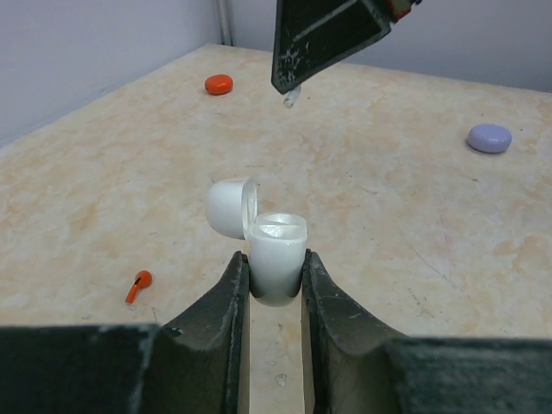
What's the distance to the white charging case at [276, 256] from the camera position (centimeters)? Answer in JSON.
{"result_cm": 12.4}
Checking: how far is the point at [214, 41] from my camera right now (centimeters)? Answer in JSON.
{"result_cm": 87.9}
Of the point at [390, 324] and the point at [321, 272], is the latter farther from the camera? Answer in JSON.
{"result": false}
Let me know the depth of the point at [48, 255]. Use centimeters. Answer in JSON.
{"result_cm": 37.3}
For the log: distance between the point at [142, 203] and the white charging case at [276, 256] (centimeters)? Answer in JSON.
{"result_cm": 34.1}
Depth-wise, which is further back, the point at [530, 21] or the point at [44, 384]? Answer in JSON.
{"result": "point at [530, 21]"}
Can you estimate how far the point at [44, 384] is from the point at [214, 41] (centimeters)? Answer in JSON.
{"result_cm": 94.9}
